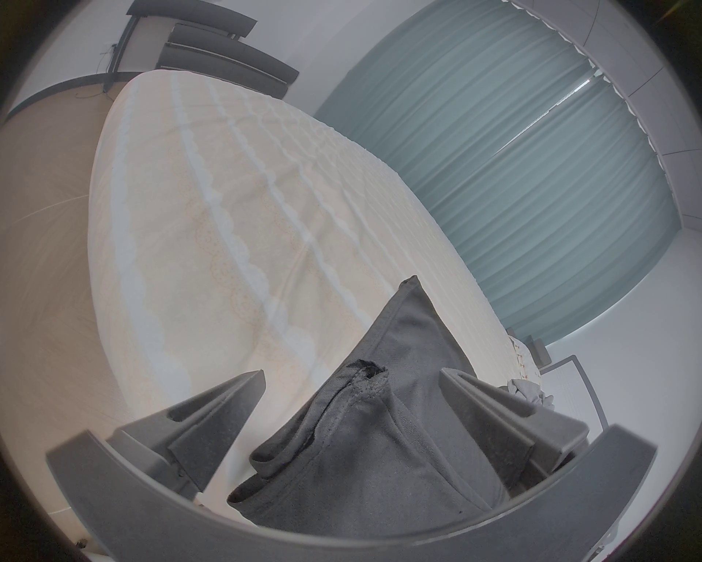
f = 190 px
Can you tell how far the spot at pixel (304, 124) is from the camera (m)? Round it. 0.42 meters.
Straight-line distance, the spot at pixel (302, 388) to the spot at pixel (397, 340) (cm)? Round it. 12 centimeters.
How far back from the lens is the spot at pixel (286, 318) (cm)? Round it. 13 centimeters.
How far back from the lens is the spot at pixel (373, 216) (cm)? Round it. 36 centimeters.
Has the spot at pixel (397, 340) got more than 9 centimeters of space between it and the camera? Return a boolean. True
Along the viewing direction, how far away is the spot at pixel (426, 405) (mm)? 170 millimeters.
